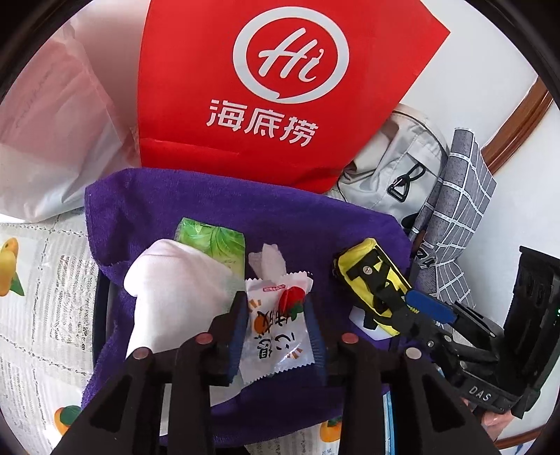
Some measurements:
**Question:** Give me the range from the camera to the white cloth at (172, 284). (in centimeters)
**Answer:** Its depth is about 9.2 cm.

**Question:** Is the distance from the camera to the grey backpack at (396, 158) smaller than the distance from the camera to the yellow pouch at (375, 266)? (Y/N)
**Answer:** N.

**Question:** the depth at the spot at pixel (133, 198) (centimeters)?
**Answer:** The camera is 14.5 cm from the spot at pixel (133, 198).

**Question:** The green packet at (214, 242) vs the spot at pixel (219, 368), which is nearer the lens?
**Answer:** The spot at pixel (219, 368) is nearer the lens.

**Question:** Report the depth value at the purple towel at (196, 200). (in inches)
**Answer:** That's 7.0 in.

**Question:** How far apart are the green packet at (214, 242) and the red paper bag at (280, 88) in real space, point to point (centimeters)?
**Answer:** The distance is about 13.1 cm.

